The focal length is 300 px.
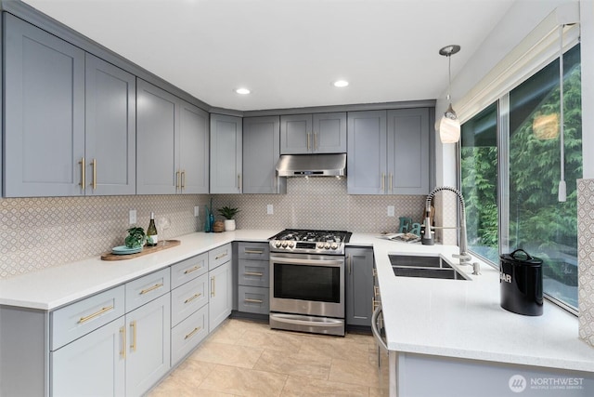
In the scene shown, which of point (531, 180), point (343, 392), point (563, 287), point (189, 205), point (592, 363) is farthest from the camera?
point (189, 205)

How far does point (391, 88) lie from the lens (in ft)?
8.89

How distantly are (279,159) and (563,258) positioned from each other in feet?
8.60

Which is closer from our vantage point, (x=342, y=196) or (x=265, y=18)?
(x=265, y=18)

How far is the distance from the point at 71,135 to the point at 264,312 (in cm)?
230

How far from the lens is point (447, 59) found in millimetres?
2090

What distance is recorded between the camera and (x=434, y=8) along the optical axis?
59.7 inches

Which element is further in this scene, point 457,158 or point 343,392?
point 457,158

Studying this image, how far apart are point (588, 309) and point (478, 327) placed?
1.08ft

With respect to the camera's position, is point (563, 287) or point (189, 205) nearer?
point (563, 287)

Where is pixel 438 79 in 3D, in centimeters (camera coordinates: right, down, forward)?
(117, -99, 249)

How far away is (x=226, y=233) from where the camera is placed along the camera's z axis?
11.4 feet

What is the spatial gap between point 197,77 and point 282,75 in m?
0.71

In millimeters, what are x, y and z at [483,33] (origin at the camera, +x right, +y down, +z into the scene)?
(1081, -954, 1741)

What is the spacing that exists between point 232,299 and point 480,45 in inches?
120

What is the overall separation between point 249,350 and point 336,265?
1077 mm

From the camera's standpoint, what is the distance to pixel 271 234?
3438 millimetres

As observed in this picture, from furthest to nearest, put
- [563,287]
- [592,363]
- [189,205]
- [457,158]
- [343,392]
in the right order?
1. [189,205]
2. [457,158]
3. [343,392]
4. [563,287]
5. [592,363]

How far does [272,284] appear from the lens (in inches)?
120

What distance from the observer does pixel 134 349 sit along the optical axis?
1.85 m

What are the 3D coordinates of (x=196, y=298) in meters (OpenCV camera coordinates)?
(-0.85, 0.85, 2.54)

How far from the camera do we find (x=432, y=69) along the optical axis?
2.28 meters

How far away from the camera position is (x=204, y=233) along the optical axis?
3.47 m
